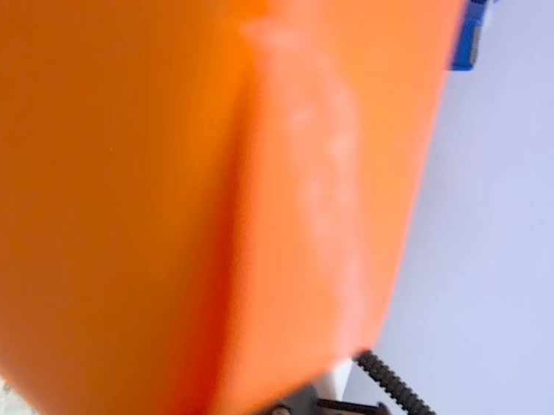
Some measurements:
Q: What's the camera's distance to the spot at pixel (486,230)? Reply in plain English.
A: The camera is separated from the spot at pixel (486,230) by 72.5 cm.
Q: Checking: how far is the spot at pixel (486,240) from my camera right now? Reply in plain English.
A: From the look of it, the spot at pixel (486,240) is 72.5 cm from the camera.
Q: Depth reading at the spot at pixel (427,249)? Reply in plain English.
A: The spot at pixel (427,249) has a depth from the camera of 74.2 cm.
Q: I'm wondering how far the spot at pixel (400,334) is from the spot at pixel (486,230). Reply in plain English.
A: Taking depth into account, the spot at pixel (486,230) and the spot at pixel (400,334) are 17.1 cm apart.
Q: How far is the spot at pixel (479,340) from where the picture was taken? Reply in plain English.
A: The spot at pixel (479,340) is at a depth of 72.8 cm.
Q: Estimate how far from the lens the spot at pixel (499,93) is. Reply in plain English.
A: From the lens, the spot at pixel (499,93) is about 72.3 cm away.
